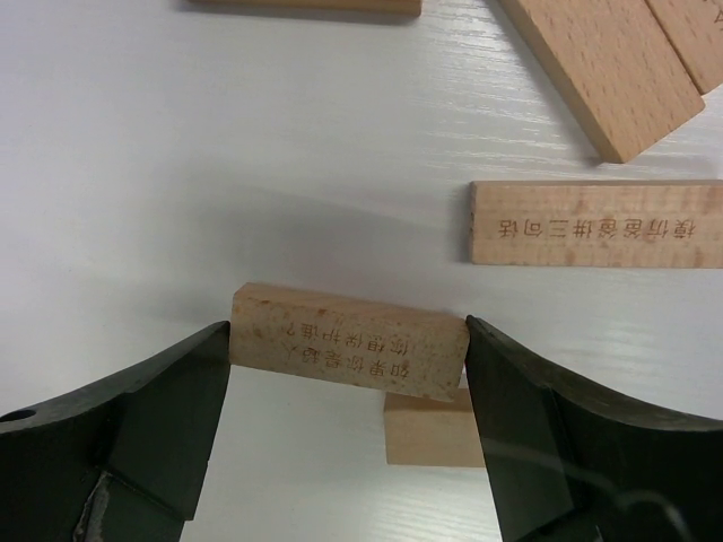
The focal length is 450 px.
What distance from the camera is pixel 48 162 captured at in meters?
0.162

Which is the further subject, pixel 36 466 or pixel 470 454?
pixel 470 454

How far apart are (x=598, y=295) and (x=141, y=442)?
141mm

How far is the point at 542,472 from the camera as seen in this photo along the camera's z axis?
3.34 inches

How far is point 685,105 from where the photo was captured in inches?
4.67

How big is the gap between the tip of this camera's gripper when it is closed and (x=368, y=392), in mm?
36

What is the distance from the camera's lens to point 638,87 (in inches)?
4.68

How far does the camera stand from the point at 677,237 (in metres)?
0.128

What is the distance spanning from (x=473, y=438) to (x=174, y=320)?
0.122m

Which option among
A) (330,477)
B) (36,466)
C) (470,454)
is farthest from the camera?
(330,477)

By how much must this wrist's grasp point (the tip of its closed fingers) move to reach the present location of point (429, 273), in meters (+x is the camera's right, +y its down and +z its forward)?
(0.028, -0.019, 0.007)

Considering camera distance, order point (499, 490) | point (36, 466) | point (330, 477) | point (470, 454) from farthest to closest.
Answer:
1. point (330, 477)
2. point (470, 454)
3. point (499, 490)
4. point (36, 466)

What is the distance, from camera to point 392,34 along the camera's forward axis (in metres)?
0.135

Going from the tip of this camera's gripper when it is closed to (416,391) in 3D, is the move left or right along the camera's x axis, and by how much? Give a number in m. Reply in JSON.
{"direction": "right", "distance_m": 0.022}

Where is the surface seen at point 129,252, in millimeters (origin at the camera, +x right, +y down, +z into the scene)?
(-89, -8, 169)

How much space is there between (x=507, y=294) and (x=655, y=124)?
0.215ft

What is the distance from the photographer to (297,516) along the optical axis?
7.67 inches

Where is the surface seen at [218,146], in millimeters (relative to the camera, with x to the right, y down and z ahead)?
(-50, -44, 152)

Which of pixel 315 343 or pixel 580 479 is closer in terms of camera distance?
pixel 580 479

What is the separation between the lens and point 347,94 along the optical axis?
14.2cm

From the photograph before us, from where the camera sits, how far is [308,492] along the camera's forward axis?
19.1 cm

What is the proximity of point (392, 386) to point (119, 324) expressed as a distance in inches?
4.51

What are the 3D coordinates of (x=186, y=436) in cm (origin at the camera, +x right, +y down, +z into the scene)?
(-4.4, 4.0, 11.0)

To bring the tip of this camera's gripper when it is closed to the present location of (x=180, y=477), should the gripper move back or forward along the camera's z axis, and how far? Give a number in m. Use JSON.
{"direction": "back", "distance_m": 0.044}

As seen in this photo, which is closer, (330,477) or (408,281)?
(408,281)

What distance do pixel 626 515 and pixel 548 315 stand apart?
9.9 centimetres

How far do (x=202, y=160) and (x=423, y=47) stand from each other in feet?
0.269
